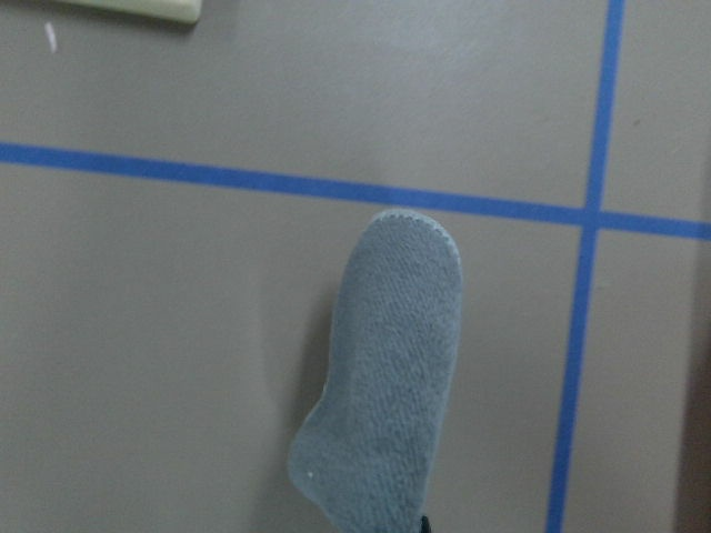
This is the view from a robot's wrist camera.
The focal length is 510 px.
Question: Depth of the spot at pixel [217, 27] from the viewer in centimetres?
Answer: 27.1

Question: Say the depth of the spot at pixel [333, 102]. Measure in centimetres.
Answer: 27.8

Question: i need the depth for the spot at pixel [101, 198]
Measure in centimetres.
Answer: 26.7

